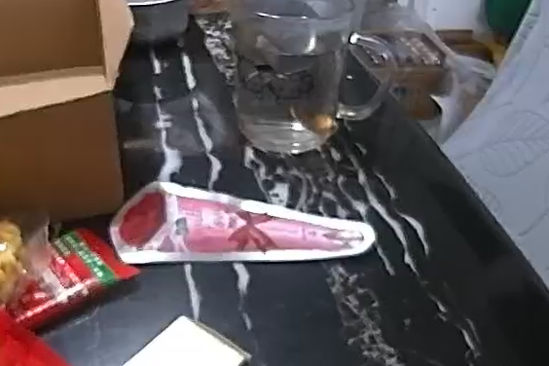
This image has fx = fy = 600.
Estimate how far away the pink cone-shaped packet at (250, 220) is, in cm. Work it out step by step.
Actual size ~ 14.5 cm
Opposite edges: (111, 224), (341, 219)
Size in the image = sqrt((341 - 111)**2 + (224 - 219)**2) = 230 px
Distance = focal length * actual size / size in the image = 600 * 14.5 / 230 = 37.8 cm
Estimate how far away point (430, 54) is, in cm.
174.9
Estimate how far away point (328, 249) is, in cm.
34.9
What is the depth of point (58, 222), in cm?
38.5
